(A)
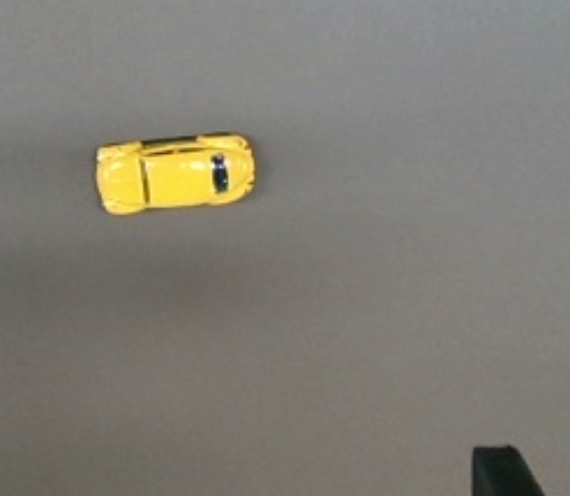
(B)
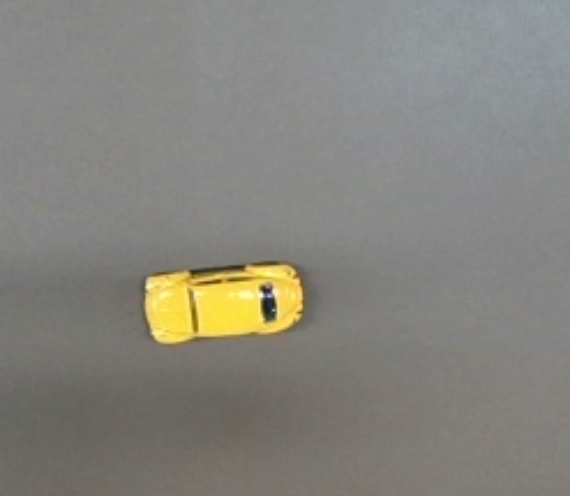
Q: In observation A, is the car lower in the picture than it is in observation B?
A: no
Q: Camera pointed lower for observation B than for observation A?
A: no
